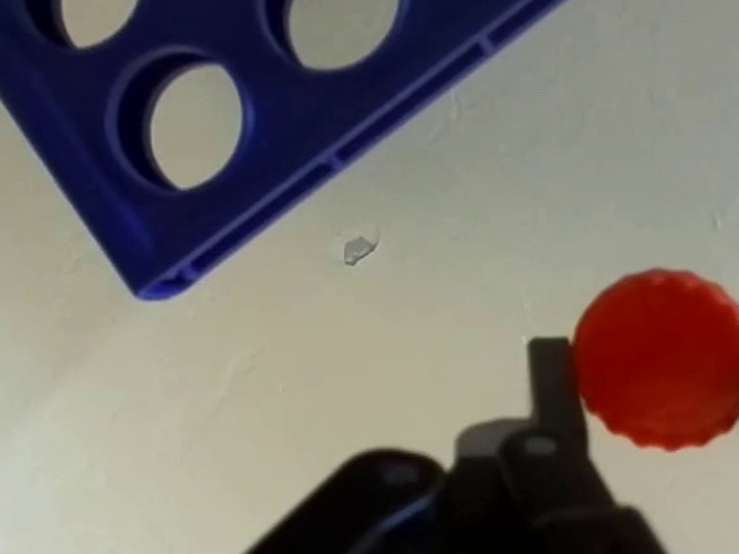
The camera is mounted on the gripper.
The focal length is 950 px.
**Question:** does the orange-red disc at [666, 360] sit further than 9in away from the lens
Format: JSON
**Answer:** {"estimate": false}

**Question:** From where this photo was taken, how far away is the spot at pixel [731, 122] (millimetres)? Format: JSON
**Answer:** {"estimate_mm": 333}

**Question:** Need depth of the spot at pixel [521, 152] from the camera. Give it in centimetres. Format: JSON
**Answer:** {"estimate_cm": 35.3}

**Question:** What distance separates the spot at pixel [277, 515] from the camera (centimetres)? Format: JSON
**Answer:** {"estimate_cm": 37.4}

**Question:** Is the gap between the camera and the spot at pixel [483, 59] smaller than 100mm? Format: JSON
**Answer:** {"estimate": false}

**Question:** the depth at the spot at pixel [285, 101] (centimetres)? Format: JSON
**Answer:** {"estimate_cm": 17.0}

